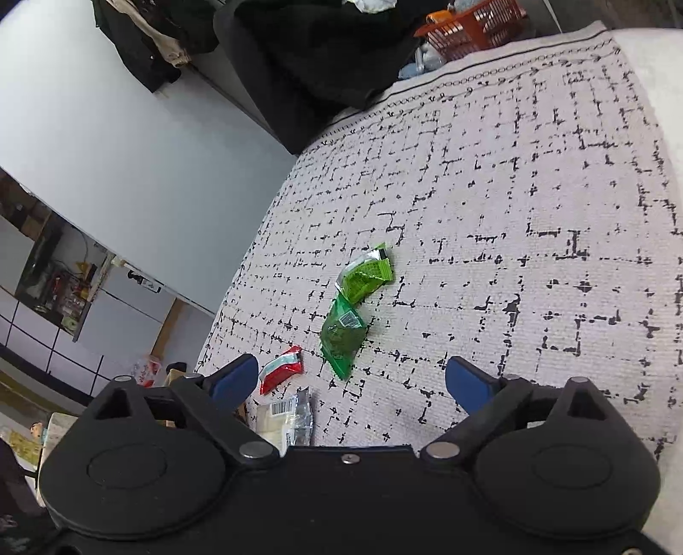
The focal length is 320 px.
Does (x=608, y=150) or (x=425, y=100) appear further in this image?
(x=425, y=100)

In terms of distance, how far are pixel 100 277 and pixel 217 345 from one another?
234.0 centimetres

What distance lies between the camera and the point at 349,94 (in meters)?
0.480

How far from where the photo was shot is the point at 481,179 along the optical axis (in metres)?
0.260

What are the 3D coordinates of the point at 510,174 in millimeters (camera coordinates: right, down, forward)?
(135, -91, 235)

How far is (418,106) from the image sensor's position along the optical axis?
0.395 metres

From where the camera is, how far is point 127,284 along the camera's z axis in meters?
2.145

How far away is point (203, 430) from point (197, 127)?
163.4cm

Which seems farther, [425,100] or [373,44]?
[373,44]

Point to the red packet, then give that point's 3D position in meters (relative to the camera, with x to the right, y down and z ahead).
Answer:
[282,369], at (-0.072, 0.093, 0.323)

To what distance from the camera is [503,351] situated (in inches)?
6.90

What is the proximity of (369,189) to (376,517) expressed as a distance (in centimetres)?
37.8

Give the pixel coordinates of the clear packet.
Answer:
[284, 419]

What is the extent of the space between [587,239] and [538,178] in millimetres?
72

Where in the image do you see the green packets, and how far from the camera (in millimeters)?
[346, 333], 261 millimeters

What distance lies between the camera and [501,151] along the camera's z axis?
25.4cm

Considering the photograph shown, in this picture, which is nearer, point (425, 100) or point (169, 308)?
point (425, 100)

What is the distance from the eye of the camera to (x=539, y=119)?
0.232 meters

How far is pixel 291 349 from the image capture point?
338 mm

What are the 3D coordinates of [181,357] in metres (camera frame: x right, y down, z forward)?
(-1.172, 0.522, 1.935)
